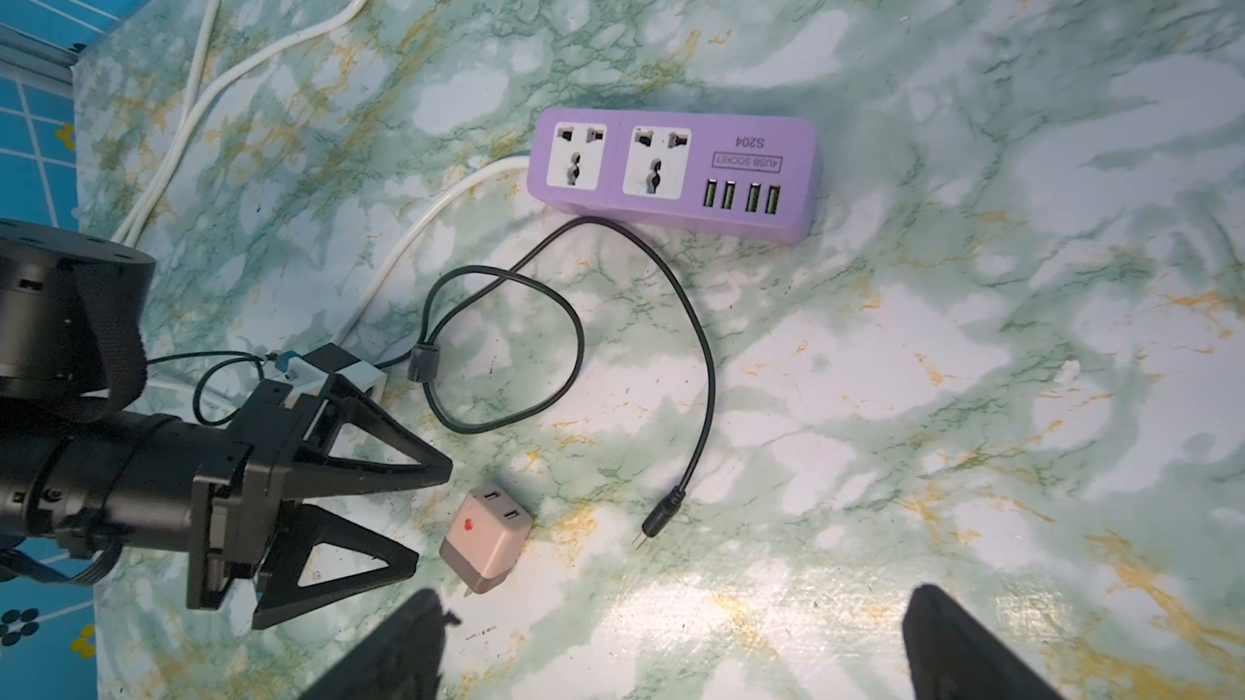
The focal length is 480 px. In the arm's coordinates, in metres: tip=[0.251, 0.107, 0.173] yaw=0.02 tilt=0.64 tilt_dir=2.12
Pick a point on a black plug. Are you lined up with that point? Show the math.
Black plug: pixel (670, 504)
Spot straight below the gripper: (775, 474)
Gap right in the picture ≈ -0.052 m
Gap up in the picture ≈ -0.017 m
Picture right, in the arm's axes = (cos(yaw), sin(yaw)) = (cos(0.02), sin(0.02)) = (1.000, 0.020)
Picture up, in the arm's axes = (-sin(yaw), cos(yaw)) = (-0.020, 1.000)
Move = gap right × picture right + gap up × picture up = -0.052 × (1.000, 0.020) + (-0.017) × (-0.020, 1.000) = (-0.052, -0.018) m
New position = tip + move = (0.251, 0.107) + (-0.052, -0.018) = (0.199, 0.089) m
Length of the move = √((-0.052)² + (-0.018)²) = 0.055 m
Lined up (within 0.02 m)? 0.055 ≥ 0.02, so no
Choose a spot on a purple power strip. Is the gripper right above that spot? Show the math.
Purple power strip: pixel (704, 173)
Spot straight below the gripper: (775, 474)
Gap right in the picture ≈ -0.027 m
Gap up in the picture ≈ 0.137 m
Picture right, in the arm's axes = (cos(yaw), sin(yaw)) = (cos(0.02), sin(0.02)) = (1.000, 0.020)
Picture up, in the arm's axes = (-sin(yaw), cos(yaw)) = (-0.020, 1.000)
Move = gap right × picture right + gap up × picture up = -0.027 × (1.000, 0.020) + 0.137 × (-0.020, 1.000) = (-0.030, 0.136) m
New position = tip + move = (0.251, 0.107) + (-0.030, 0.136) = (0.221, 0.243) m
Length of the move = √((-0.030)² + 0.136²) = 0.139 m
Lined up (within 0.02 m)? 0.139 ≥ 0.02, so no
